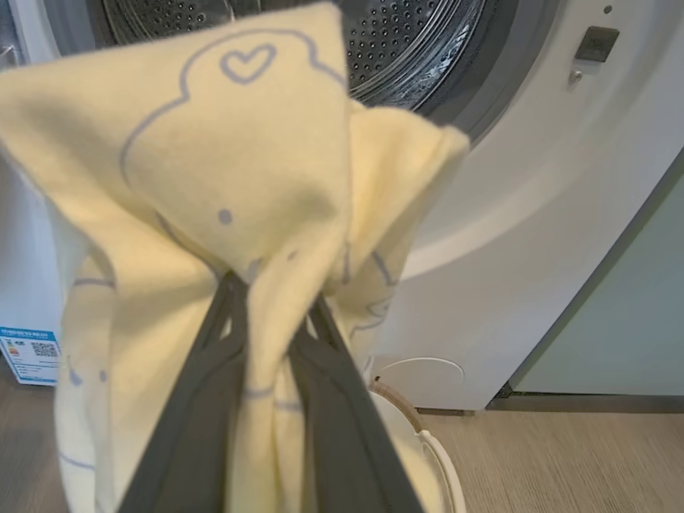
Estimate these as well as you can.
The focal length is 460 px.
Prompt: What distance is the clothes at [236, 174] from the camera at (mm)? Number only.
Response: 78

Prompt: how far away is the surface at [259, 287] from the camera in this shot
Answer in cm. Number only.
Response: 8.1

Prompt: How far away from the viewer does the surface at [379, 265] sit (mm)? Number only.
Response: 103

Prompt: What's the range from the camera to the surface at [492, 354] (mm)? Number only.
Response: 541

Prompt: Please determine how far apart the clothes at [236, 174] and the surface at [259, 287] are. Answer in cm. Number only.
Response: 2.1

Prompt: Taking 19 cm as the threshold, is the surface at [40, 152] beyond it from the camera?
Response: No.

